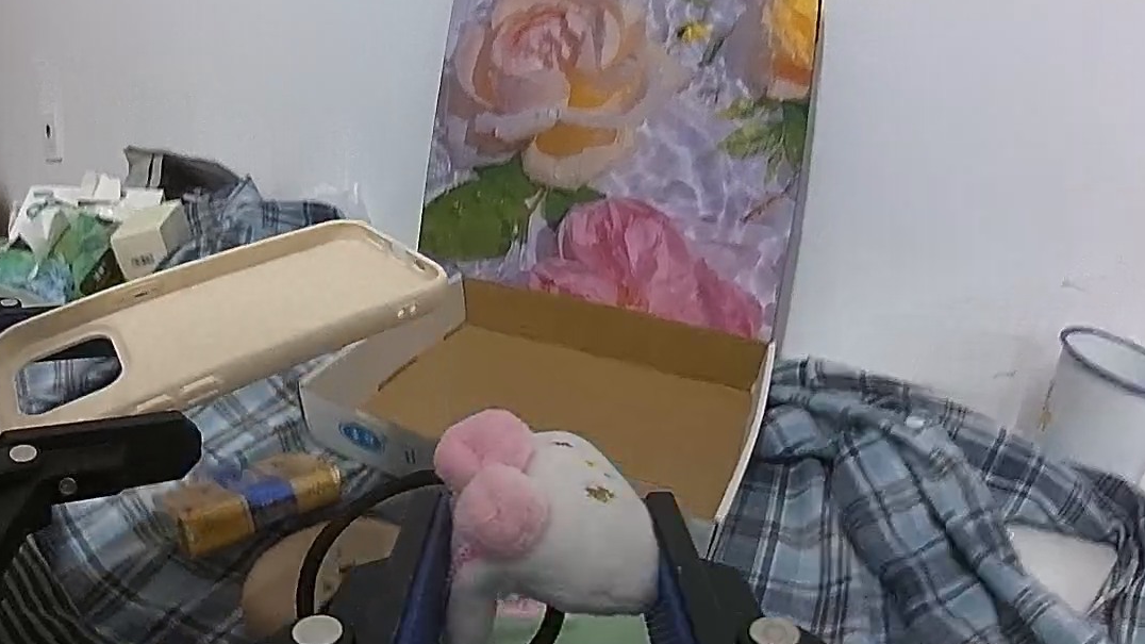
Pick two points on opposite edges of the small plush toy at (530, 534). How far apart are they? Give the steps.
Real span ≈ 3.3 cm
Endpoints: (452, 539), (652, 528)
Apparent span = √((652 − 452)² + (539 − 528)²) = 200 px
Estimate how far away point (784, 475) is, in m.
0.354
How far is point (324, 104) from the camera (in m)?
0.607
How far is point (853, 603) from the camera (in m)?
0.248
